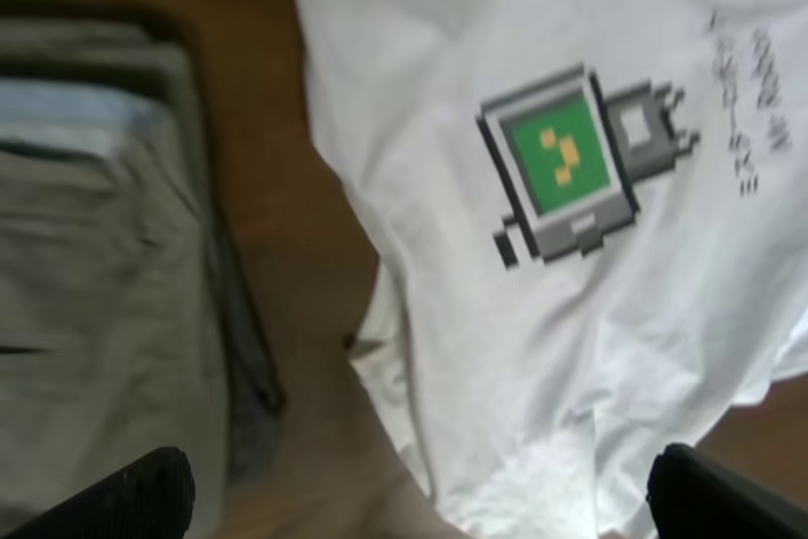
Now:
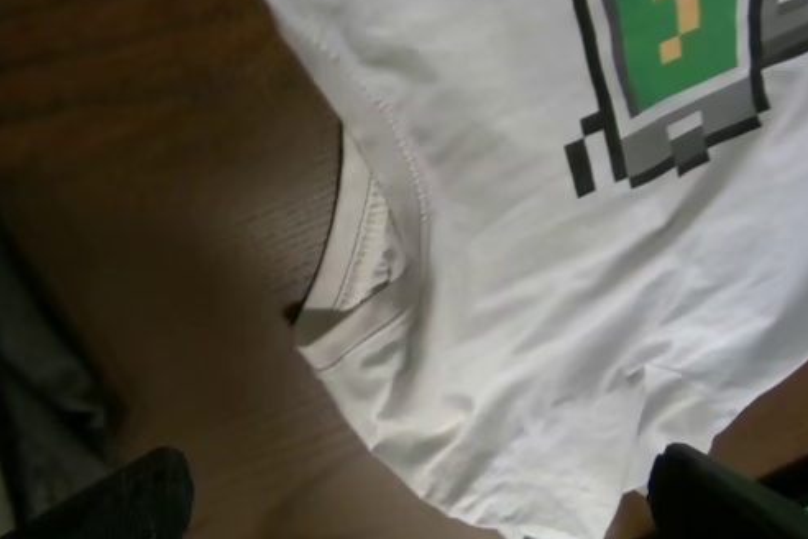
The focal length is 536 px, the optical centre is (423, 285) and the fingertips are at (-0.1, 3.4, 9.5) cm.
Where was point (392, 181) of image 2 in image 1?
[386, 254]
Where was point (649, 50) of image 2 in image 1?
[547, 175]
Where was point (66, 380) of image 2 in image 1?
[260, 367]
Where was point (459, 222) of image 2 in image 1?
[423, 283]
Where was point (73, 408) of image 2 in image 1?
[262, 386]
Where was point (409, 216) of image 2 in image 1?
[402, 278]
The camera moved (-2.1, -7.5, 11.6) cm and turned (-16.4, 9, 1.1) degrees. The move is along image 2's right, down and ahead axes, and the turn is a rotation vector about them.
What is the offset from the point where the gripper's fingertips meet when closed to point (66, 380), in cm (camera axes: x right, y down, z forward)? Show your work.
Same point in image 1: (260, 367)
Lens distortion: small
With the camera's turn undone = (260, 367) rotated by (16.4, -9, -1.1) degrees = (163, 217)
Parallax in y = 217 - 380 = -163 px
Pixels from centre = 217 - 285 = -68 px
Depth = (focal length * move down - pixels from centre * move ahead) / parallax = (536 * (-7.5) - (-68) * 11.6) / (-163) = (-4020 - (-788.8)) / (-163) = -3231.2 / (-163) = 19.8 cm
Right of the camera: about -13.4 cm
Down from the camera: about 3.6 cm
Offset = (right, down, depth) - fingertips = (-13.4, 3.6, 19.8) - (-0.1, 3.4, 9.5) = (-13.3, 0.2, 10.3) cm
Between the fingers? no
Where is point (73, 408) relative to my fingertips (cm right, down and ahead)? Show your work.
Same point in image 1: (262, 386)
Lens distortion: small
With the camera's turn undone = (262, 386) rotated by (16.4, -9, -1.1) degrees = (168, 236)
Parallax in y = 236 - 408 = -172 px
Pixels from centre = 236 - 285 = -49 px
Depth = (focal length * move down - pixels from centre * move ahead) / parallax = (536 * (-7.5) - (-49) * 11.6) / (-172) = (-4020 - (-568.4)) / (-172) = -3451.6 / (-172) = 20.1 cm
Right of the camera: about -13.3 cm
Down from the camera: about 4.7 cm
Offset = (right, down, depth) - fingertips = (-13.3, 4.7, 20.1) - (-0.1, 3.4, 9.5) = (-13.2, 1.3, 10.6) cm
Between the fingers? no
